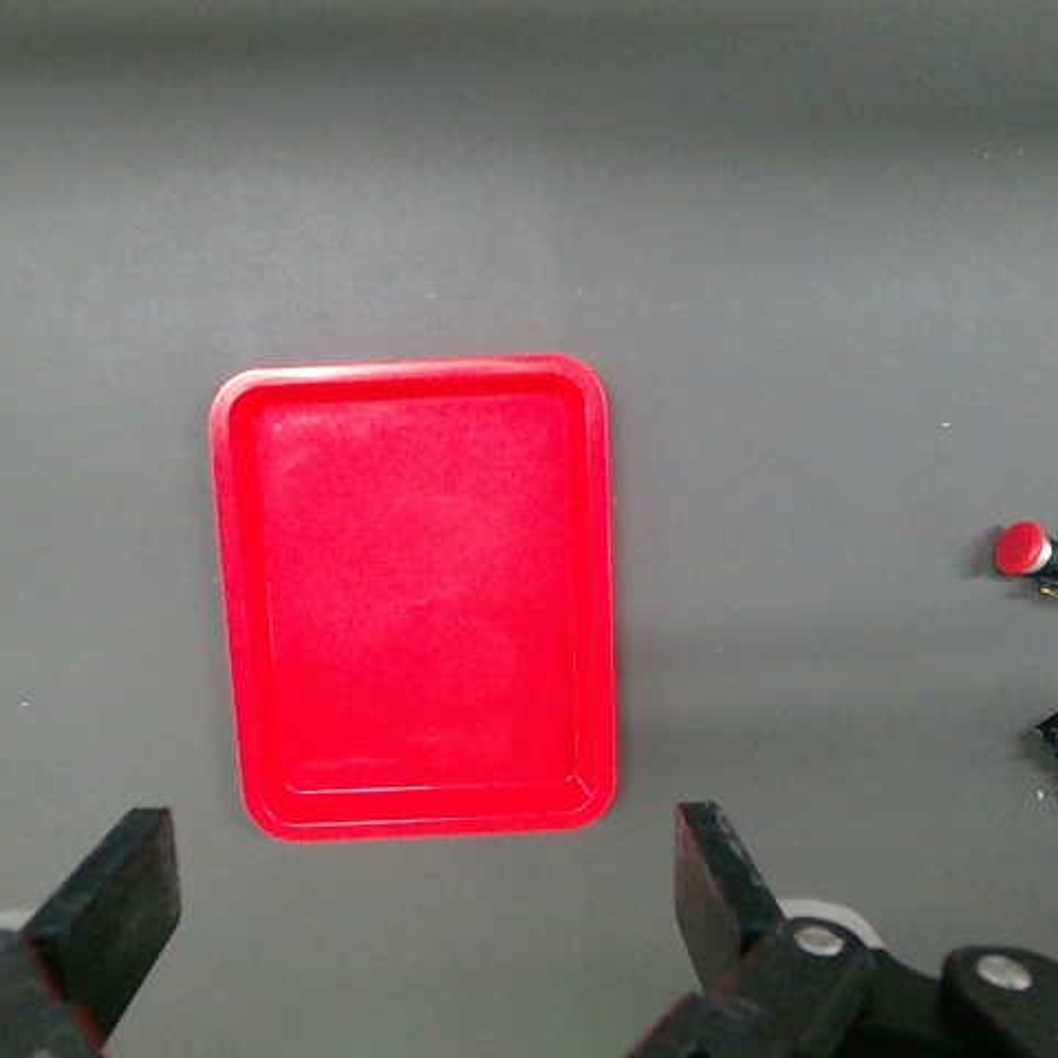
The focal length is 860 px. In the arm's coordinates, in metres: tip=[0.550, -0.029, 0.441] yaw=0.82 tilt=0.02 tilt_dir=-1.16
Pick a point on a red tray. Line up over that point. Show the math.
Red tray: pixel (415, 508)
Spot straight below the gripper: (473, 561)
Offset right in the image ≈ -0.040 m
Offset up in the image ≈ 0.038 m
Image right, in the arm's axes = (cos(yaw), sin(yaw)) = (cos(0.82), sin(0.82)) = (0.682, 0.731)
Image up, in the arm's axes = (-sin(yaw), cos(yaw)) = (-0.731, 0.682)
Move = offset right × image right + offset up × image up = -0.040 × (0.682, 0.731) + 0.038 × (-0.731, 0.682) = (-0.055, -0.003) m
New position = tip + move = (0.550, -0.029) + (-0.055, -0.003) = (0.495, -0.032) m
Length of the move = √((-0.055)² + (-0.003)²) = 0.055 m
Lined up already (within 0.02 m)? 0.055 ≥ 0.02, so no
